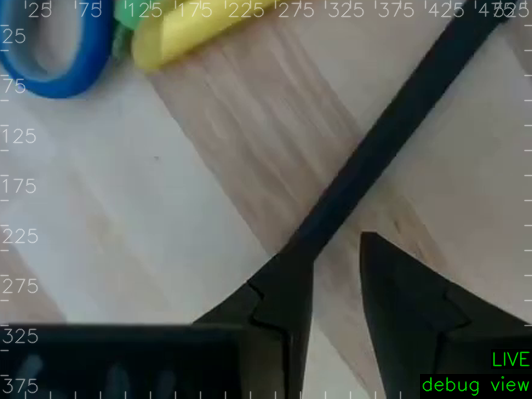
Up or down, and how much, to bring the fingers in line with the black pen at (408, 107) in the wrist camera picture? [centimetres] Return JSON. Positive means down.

{"down_cm": -3.9}

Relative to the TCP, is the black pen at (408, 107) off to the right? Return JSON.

{"answer": true}

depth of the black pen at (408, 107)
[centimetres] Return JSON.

{"answer_cm": 10.5}

